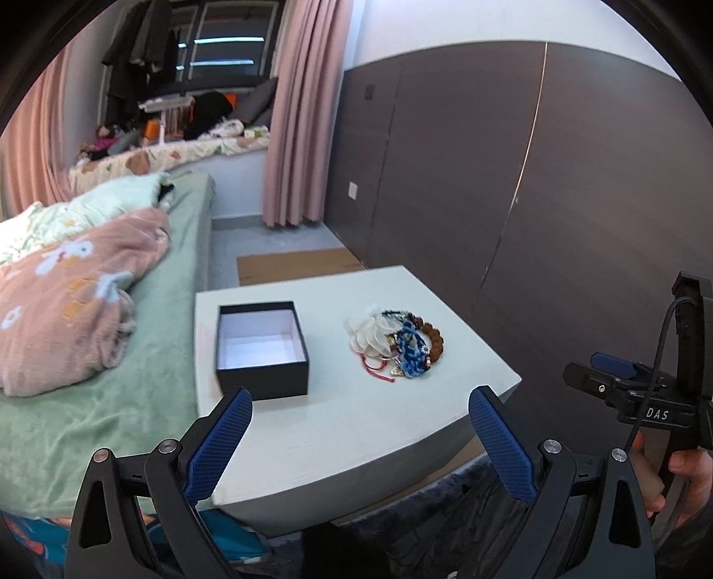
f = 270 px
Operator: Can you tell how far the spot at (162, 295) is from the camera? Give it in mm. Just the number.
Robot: 414
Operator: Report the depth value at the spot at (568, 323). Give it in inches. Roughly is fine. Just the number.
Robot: 22
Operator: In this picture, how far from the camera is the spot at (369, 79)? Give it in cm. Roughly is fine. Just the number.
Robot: 112
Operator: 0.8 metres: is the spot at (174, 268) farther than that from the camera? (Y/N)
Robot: N.
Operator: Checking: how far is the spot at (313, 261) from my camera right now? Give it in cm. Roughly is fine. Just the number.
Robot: 152
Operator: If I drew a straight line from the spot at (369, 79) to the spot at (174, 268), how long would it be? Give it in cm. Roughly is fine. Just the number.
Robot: 142
